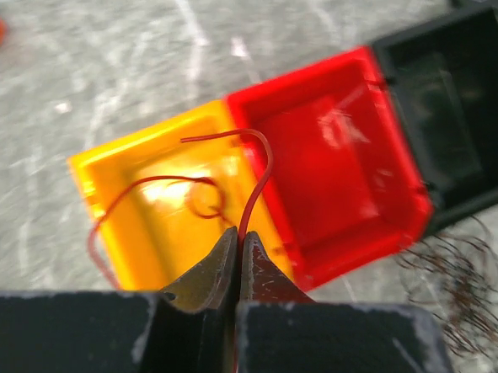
[INFO] the yellow bin @ 153,237 L/R: left
[INFO] sideways offset of the black bin @ 453,68 from fingertips: right 0.202m
[INFO] fingertips to the black bin @ 453,68 along approach axis: 0.231m
